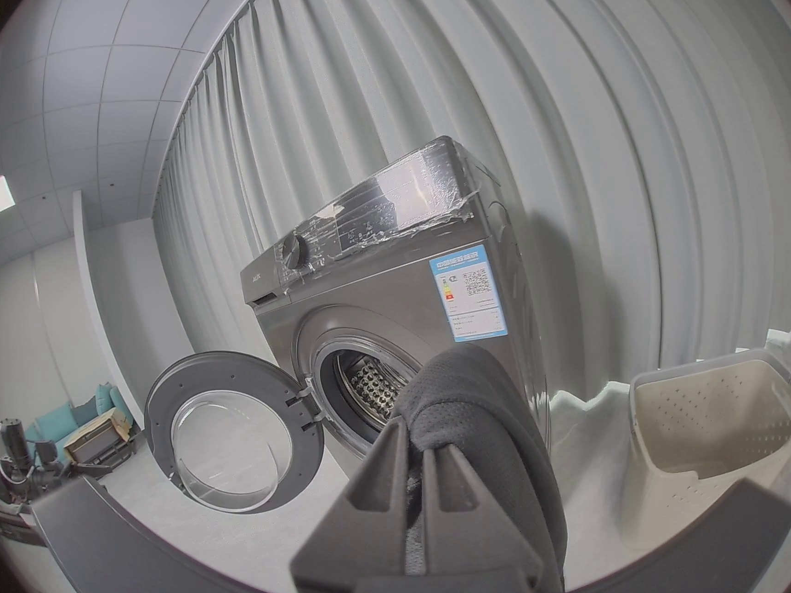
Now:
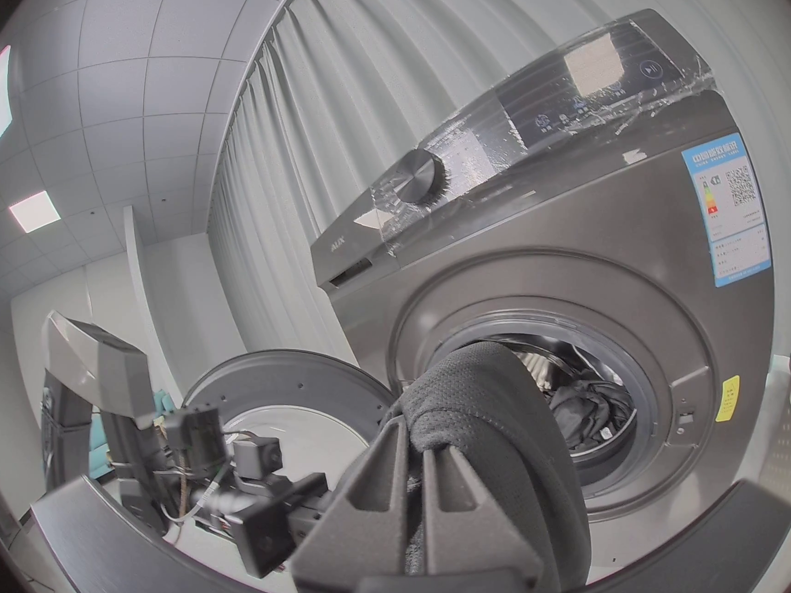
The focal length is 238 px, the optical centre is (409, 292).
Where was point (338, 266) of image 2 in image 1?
[257, 293]
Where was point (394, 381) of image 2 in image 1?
[300, 375]
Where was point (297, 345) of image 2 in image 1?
[239, 338]
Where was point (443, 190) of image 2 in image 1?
[308, 263]
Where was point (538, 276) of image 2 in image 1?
[360, 320]
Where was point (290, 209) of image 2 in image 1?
[234, 210]
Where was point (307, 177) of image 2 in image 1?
[249, 184]
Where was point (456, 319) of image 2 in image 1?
[326, 337]
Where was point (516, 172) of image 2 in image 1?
[340, 262]
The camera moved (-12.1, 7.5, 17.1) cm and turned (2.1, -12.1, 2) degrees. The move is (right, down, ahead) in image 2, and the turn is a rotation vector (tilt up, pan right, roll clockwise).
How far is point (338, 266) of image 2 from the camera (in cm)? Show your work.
Same point in image 1: (257, 293)
Lens distortion: too large to triangulate
Depth: about 38.1 cm
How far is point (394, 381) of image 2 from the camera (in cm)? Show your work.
Same point in image 1: (300, 375)
Lens distortion: too large to triangulate
Depth: about 41.0 cm
